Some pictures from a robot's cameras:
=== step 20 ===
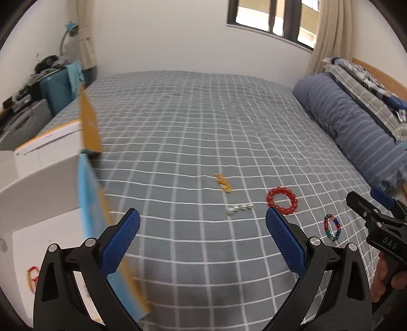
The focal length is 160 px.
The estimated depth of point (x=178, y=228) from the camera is 24.5 centimetres.
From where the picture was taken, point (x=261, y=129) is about 55.6 centimetres away.
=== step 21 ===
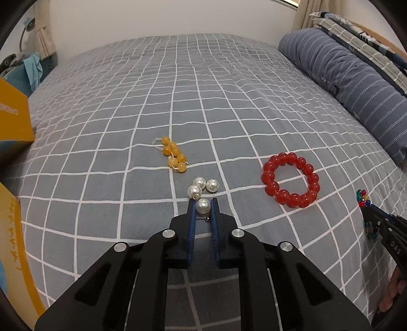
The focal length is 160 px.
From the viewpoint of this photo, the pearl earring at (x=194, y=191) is 13.2 centimetres away.
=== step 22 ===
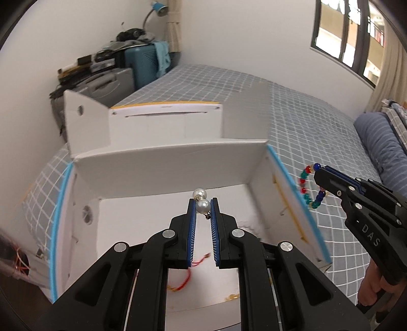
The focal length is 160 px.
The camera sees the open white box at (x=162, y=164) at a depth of 24.4 centimetres.
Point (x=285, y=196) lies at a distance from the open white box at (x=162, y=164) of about 20.2 centimetres.
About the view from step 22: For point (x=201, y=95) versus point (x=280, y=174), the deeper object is point (x=201, y=95).
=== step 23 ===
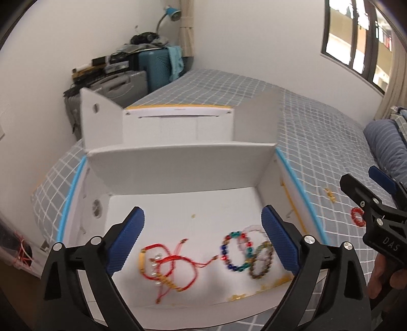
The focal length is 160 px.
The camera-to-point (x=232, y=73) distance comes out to 101.3 centimetres.
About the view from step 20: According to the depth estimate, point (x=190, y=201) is 28.9 centimetres from the camera.
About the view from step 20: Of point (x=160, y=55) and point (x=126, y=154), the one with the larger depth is point (x=160, y=55).
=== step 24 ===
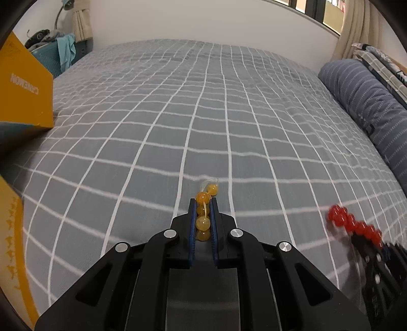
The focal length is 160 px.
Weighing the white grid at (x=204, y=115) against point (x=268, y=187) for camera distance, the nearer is point (x=268, y=187).
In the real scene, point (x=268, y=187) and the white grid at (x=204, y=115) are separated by 14.6 centimetres, point to point.
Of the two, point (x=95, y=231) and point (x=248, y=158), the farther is point (x=248, y=158).
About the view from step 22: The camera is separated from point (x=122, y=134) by 39.9 centimetres.
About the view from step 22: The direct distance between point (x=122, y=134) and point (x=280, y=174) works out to 40.7 centimetres.
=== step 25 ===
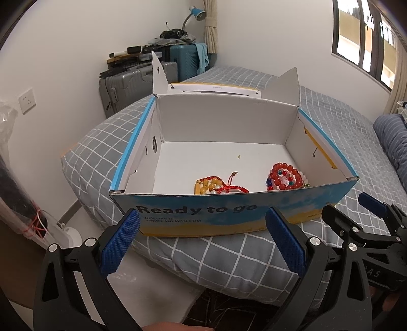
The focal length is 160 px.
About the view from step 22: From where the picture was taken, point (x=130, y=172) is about 23.7 centimetres away.
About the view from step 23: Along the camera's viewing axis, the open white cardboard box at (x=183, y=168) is 26.7 centimetres out.
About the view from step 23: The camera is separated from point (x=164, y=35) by 91.0 centimetres.
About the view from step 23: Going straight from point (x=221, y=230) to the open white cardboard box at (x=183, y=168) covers 13.0 centimetres.
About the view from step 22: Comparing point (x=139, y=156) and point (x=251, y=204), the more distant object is point (x=251, y=204).
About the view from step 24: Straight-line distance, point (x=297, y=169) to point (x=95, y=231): 22.0 centimetres.
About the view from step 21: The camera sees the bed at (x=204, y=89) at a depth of 29.3 centimetres.
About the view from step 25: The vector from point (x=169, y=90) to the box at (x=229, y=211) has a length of 48.2 centimetres.
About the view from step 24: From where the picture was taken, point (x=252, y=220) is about 12.0 centimetres away.
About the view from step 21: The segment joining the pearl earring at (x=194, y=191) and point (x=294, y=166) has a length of 12.8 centimetres.
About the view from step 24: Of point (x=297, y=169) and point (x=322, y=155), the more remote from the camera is point (x=322, y=155).
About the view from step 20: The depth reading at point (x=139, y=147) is 40.0 centimetres.
